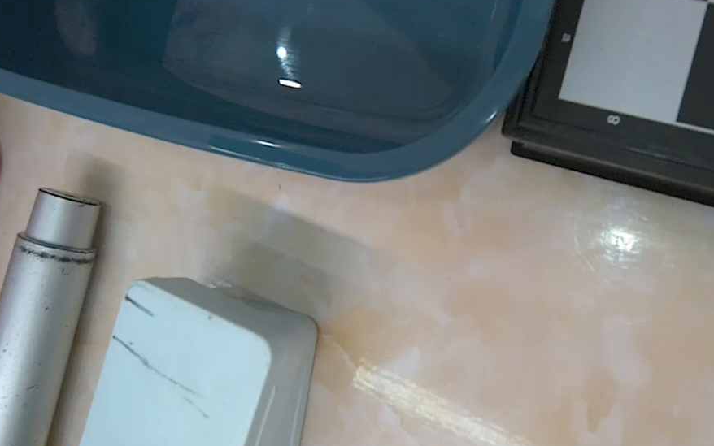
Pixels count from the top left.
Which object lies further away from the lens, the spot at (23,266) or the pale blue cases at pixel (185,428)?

Between the spot at (23,266) and the pale blue cases at pixel (185,428), the one lying at greater depth is the spot at (23,266).

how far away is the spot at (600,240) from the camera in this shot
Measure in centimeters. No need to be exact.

From where the picture was taken, the spot at (600,240) is about 20 cm away.

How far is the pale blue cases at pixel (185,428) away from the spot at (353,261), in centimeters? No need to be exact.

Straight-line distance, the pale blue cases at pixel (185,428) to the spot at (353,261): 9 cm.

